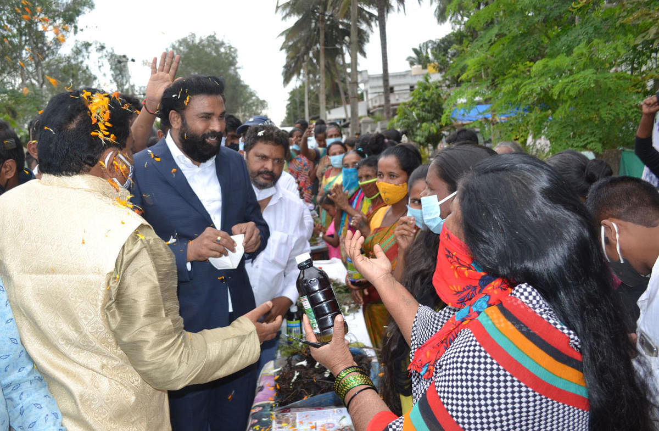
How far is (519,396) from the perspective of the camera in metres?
1.18

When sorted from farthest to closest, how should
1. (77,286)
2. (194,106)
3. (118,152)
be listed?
(194,106), (118,152), (77,286)

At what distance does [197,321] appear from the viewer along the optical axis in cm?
259

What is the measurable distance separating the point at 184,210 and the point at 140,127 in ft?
3.32

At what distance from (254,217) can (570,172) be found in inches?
95.5

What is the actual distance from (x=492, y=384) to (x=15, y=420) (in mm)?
1610

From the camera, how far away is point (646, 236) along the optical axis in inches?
85.4

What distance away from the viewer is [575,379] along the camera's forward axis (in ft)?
4.04

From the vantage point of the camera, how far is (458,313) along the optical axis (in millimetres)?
1423

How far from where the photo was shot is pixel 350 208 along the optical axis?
449cm

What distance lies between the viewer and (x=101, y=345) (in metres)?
1.57

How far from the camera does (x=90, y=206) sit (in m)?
1.58

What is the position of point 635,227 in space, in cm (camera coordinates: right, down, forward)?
(151, 6, 221)

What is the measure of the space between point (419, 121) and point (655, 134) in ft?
33.8

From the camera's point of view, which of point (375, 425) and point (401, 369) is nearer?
point (375, 425)

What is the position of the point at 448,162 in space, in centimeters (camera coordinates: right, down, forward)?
(66, -29, 247)

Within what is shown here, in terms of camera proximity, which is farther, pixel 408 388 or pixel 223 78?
pixel 223 78

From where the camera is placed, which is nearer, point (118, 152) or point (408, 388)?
point (118, 152)

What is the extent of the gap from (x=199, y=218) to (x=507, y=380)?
6.41 ft

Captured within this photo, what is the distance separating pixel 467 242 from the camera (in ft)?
4.66

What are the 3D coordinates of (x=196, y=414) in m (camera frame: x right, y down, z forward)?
(-0.75, 1.12, 2.53)

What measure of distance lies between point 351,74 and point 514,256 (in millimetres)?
16932

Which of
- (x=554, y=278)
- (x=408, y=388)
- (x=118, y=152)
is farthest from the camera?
(x=408, y=388)
